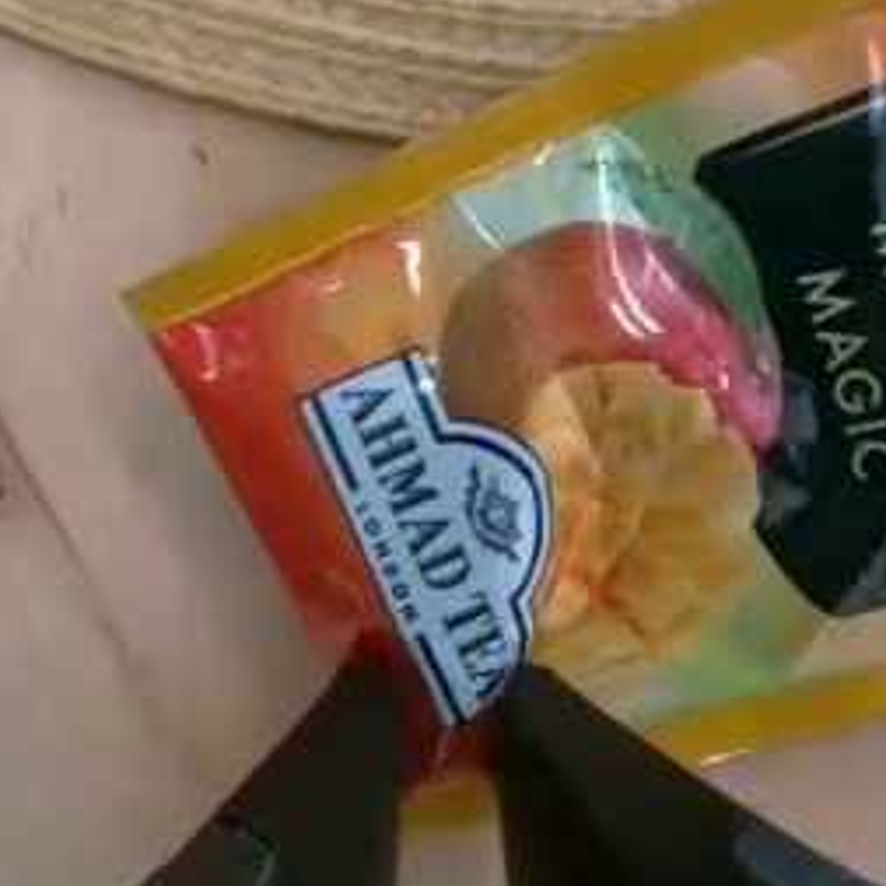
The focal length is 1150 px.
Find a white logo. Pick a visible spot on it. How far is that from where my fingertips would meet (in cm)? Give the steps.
Where the fingertips would meet: pixel (473, 736), depth ≈ 10.9 cm
White logo: pixel (439, 478), depth ≈ 9.8 cm
Forward = object depth − fingertip depth = 9.8 − 10.9 = -1.1 cm
Right of the fingertips ≈ -0.4 cm
Down from the fingertips ≈ -2.4 cm
Total distance = √(forward² + right² + down²) = √((-1.1)² + (-0.4)² + (-2.4)²) = 2.7 cm
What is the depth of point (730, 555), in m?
0.10
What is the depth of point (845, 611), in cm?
9.9
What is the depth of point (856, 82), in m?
0.09
